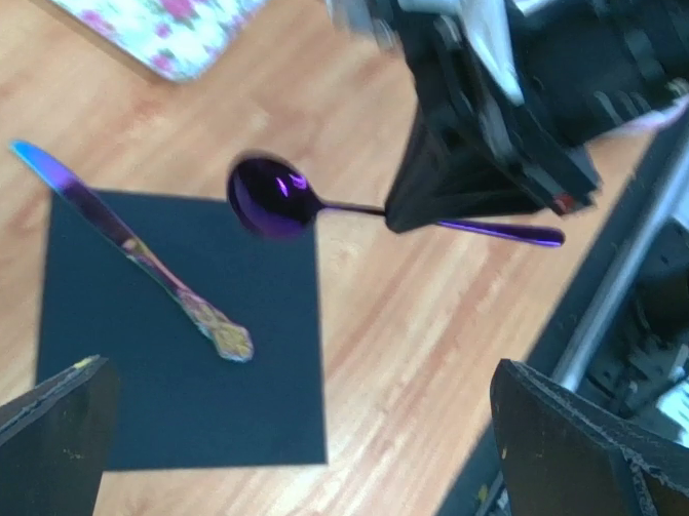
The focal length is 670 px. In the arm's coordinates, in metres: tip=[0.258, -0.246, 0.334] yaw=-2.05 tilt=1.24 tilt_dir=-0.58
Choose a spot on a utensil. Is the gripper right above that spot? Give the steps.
Utensil: pixel (227, 333)
Where the gripper would land: (176, 484)
Offset right in the image: about 0.029 m
Offset up in the image: about 0.105 m
Image right, in the arm's axes = (cos(yaw), sin(yaw)) = (cos(-2.05), sin(-2.05)) = (-0.461, -0.887)
Image up, in the arm's axes = (-sin(yaw), cos(yaw)) = (0.887, -0.461)
Move = offset right * image right + offset up * image up = 0.029 * (-0.461, -0.887) + 0.105 * (0.887, -0.461) = (0.080, -0.074) m
Target = tip + move = (0.258, -0.246) + (0.080, -0.074) = (0.338, -0.320) m
Distance to move = sqrt(0.080^2 + (-0.074)^2) = 0.109 m
Lined up (within 0.02 m)? 0.109 >= 0.02, so no
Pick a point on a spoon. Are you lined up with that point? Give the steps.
Spoon: pixel (277, 205)
Where the gripper would land: (176, 484)
Offset right in the image: about 0.022 m
Offset up in the image: about 0.110 m
Image right, in the arm's axes = (cos(yaw), sin(yaw)) = (cos(-2.05), sin(-2.05)) = (-0.461, -0.887)
Image up, in the arm's axes = (-sin(yaw), cos(yaw)) = (0.887, -0.461)
Move = offset right * image right + offset up * image up = 0.022 * (-0.461, -0.887) + 0.110 * (0.887, -0.461) = (0.087, -0.070) m
Target = tip + move = (0.258, -0.246) + (0.087, -0.070) = (0.345, -0.316) m
Distance to move = sqrt(0.087^2 + (-0.070)^2) = 0.112 m
Lined up (within 0.02 m)? 0.112 >= 0.02, so no
